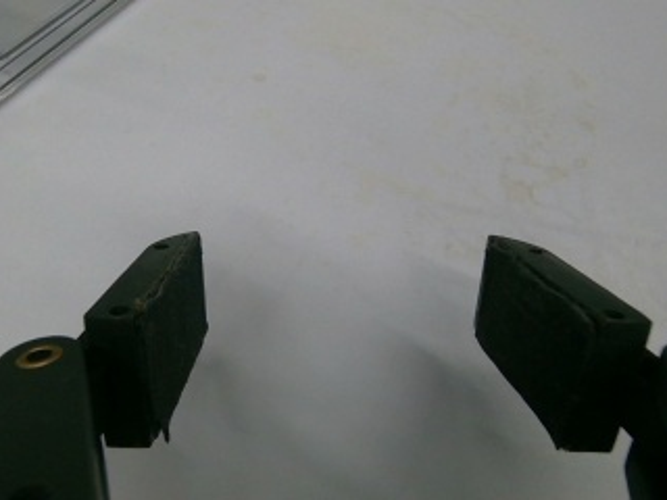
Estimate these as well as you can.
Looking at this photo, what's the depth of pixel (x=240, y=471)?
3.9 inches from the camera.
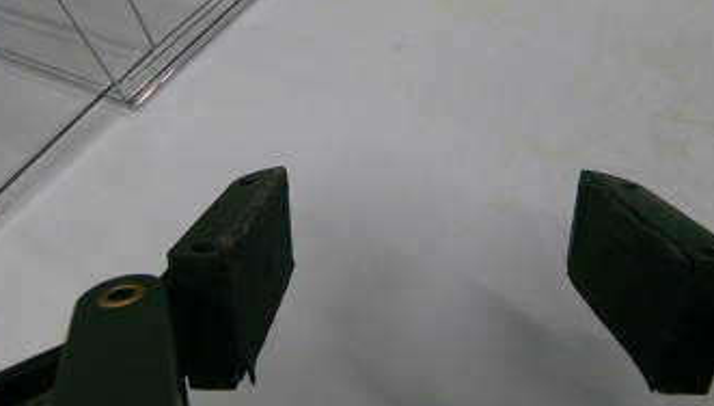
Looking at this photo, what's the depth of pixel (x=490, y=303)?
4.8 inches from the camera.
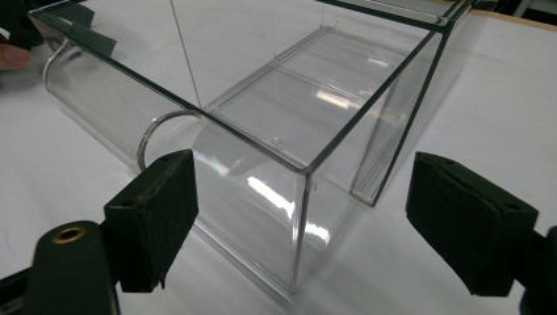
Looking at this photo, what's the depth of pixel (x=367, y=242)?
6.3 inches from the camera.
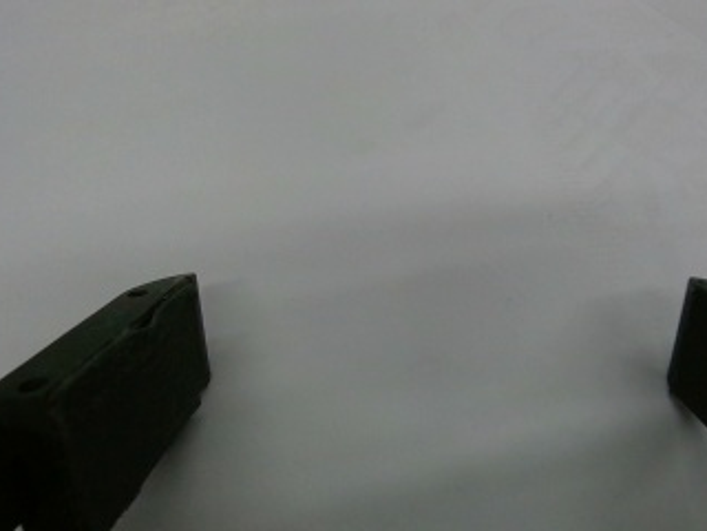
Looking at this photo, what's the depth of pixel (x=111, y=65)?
6.2 inches from the camera.
